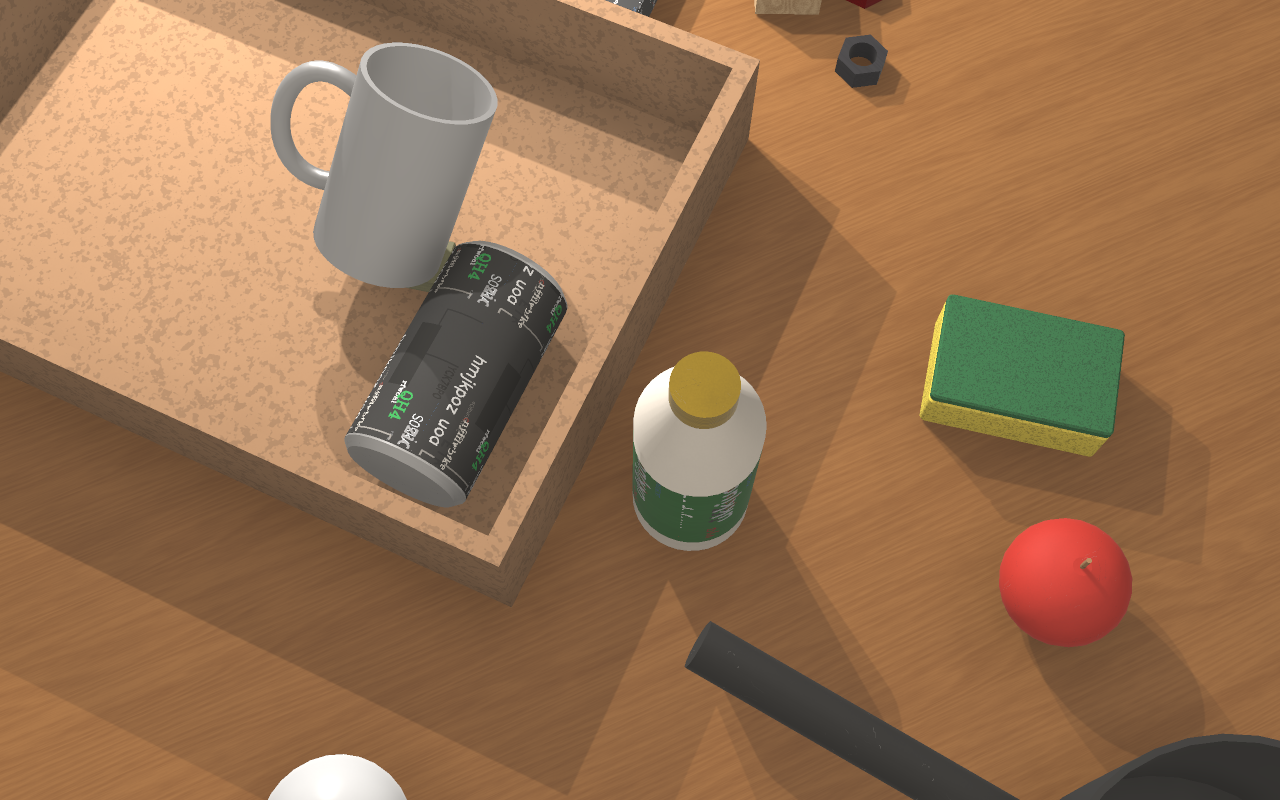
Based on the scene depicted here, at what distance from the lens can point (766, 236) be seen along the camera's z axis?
77.2cm

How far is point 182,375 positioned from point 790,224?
338 millimetres

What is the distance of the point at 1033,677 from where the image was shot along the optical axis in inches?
26.81

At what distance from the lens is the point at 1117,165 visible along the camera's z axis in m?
0.792

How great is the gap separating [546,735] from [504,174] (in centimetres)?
31.1

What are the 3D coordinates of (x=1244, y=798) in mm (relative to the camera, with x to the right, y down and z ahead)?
(283, 187, 653)

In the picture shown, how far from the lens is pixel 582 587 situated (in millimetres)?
696

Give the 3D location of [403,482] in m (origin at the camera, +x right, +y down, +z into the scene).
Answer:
(-0.116, 0.041, 0.686)

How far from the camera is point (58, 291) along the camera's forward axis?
0.752 metres

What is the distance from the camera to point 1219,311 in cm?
75.7

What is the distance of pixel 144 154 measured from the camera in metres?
0.785

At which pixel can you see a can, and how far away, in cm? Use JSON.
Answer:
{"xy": [457, 373], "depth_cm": 66.6}

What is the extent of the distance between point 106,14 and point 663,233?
381 mm

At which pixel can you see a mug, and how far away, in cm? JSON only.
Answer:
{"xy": [391, 158], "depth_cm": 65.8}

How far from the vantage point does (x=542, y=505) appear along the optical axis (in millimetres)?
660

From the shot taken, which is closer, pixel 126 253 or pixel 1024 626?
pixel 1024 626

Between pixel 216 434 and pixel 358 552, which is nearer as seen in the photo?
pixel 216 434

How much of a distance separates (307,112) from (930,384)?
382 millimetres

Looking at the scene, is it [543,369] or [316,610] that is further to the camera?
[543,369]
